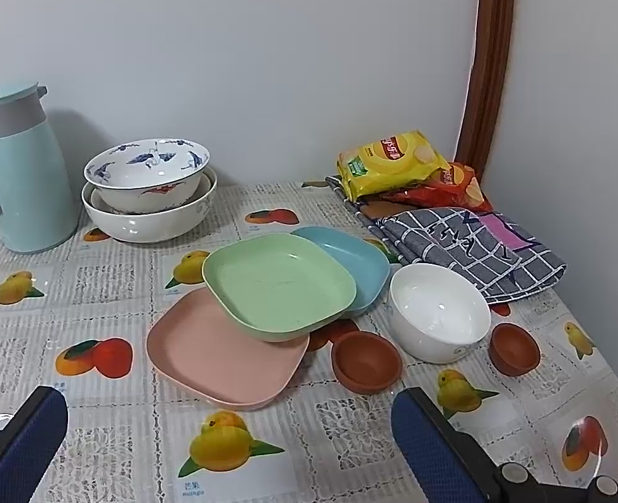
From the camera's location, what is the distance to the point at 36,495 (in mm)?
207

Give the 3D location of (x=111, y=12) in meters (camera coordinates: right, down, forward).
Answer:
(-0.271, -0.370, 0.447)

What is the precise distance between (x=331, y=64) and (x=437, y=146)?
318 millimetres

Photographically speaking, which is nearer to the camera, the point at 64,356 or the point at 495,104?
the point at 64,356

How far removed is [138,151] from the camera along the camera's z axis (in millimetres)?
558

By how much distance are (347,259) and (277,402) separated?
0.230 meters

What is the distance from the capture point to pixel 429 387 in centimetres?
37.4

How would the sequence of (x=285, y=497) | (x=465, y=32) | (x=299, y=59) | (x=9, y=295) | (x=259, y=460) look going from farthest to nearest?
1. (x=465, y=32)
2. (x=299, y=59)
3. (x=9, y=295)
4. (x=259, y=460)
5. (x=285, y=497)

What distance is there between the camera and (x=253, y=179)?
2.284ft

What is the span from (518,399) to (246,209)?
468 mm

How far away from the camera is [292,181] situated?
2.376 ft

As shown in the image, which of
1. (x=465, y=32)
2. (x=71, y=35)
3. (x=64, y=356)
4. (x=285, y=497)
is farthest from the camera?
(x=465, y=32)

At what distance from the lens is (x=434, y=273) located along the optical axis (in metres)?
0.447

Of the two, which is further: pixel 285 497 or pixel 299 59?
pixel 299 59

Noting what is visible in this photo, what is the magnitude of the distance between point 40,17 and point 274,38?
0.374m

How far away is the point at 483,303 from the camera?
1.339ft

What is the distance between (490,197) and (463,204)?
233 millimetres

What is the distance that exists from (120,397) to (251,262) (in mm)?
206

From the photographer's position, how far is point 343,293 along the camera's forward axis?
399mm

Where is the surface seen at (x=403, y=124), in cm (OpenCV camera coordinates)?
(20.1, -25.8, 75.4)

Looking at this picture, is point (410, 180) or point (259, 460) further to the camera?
point (410, 180)

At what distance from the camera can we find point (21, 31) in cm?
39.6

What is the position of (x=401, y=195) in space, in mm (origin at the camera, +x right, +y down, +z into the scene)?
(162, -96, 657)
